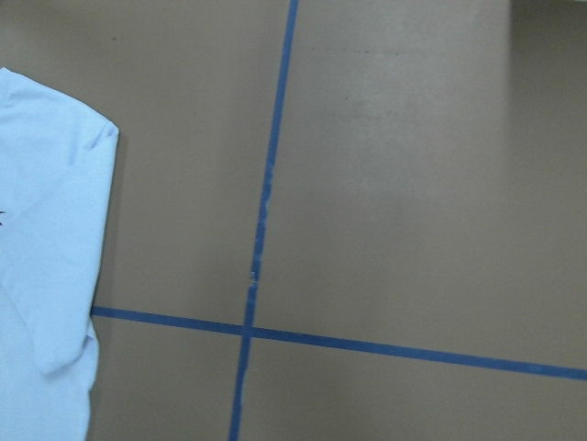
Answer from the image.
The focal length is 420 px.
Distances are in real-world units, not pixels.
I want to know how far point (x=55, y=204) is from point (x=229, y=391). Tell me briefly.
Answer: Going straight from point (x=55, y=204) to point (x=229, y=391) covers 288 mm.
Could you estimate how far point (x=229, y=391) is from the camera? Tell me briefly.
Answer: Point (x=229, y=391) is at a depth of 428 mm.
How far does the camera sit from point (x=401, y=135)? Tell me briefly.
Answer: Judging by eye, point (x=401, y=135) is 460 mm from the camera.
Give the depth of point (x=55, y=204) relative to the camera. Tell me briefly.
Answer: Judging by eye, point (x=55, y=204) is 485 mm from the camera.
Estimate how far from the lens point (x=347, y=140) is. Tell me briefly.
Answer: Judging by eye, point (x=347, y=140) is 465 mm from the camera.
